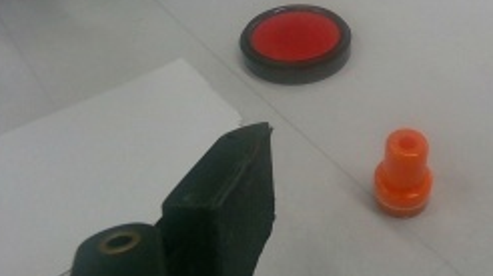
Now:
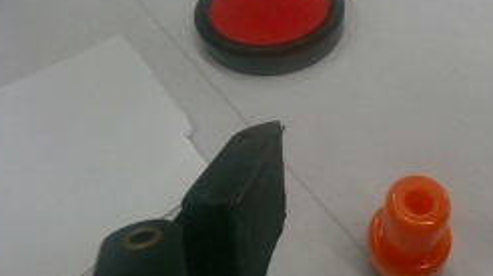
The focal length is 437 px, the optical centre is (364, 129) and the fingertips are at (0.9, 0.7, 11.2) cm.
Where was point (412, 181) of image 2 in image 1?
[403, 131]
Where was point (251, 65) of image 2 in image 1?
[282, 75]
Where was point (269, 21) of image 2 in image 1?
[296, 45]
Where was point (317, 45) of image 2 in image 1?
[331, 62]
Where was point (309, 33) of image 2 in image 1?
[325, 53]
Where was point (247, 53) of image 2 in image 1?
[279, 66]
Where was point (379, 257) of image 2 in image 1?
[381, 191]
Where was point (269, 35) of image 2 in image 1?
[297, 54]
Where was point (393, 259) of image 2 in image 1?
[391, 188]
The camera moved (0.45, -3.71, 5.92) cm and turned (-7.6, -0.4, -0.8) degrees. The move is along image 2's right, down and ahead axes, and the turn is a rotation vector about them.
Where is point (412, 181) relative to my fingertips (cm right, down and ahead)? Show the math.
In image 1: (403, 131)
Lens distortion: small
With the camera's turn undone = (403, 131) rotated by (7.6, 0.4, 0.8) degrees = (407, 73)
Parallax in y = 73 - 181 = -108 px
Pixels from centre = 73 - 129 = -56 px
Depth = (focal length * move down - pixels from centre * move ahead) / parallax = (437 * (-3.71) - (-56) * 5.92) / (-108) = (-1621.27 - (-331.52)) / (-108) = -1289.75 / (-108) = 11.9 cm
Right of the camera = (x - centre x) * depth / focal length = (412 - 364) * 11.9 / 437 = 1.3 cm
Down from the camera = (y - centre y) * depth / focal length = (181 - 129) * 11.9 / 437 = 1.4 cm
Offset = (right, down, depth) - fingertips = (1.3, 1.4, 11.9) - (0.9, 0.7, 11.2) = (0.4, 0.7, 0.7) cm
Between the fingers? yes
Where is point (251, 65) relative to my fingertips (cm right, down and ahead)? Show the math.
In image 1: (282, 75)
Lens distortion: small
With the camera's turn undone = (282, 75) rotated by (7.6, 0.4, 0.8) degrees = (284, 14)
Parallax in y = 14 - 65 = -51 px
Pixels from centre = 14 - 129 = -115 px
Depth = (focal length * move down - pixels from centre * move ahead) / parallax = (437 * (-3.71) - (-115) * 5.92) / (-51) = (-1621.27 - (-680.8)) / (-51) = -940.47 / (-51) = 18.4 cm
Right of the camera = (x - centre x) * depth / focal length = (251 - 364) * 18.4 / 437 = -4.8 cm
Down from the camera = (y - centre y) * depth / focal length = (65 - 129) * 18.4 / 437 = -2.7 cm
Offset = (right, down, depth) - fingertips = (-4.8, -2.7, 18.4) - (0.9, 0.7, 11.2) = (-5.7, -3.4, 7.2) cm
Between the fingers? no
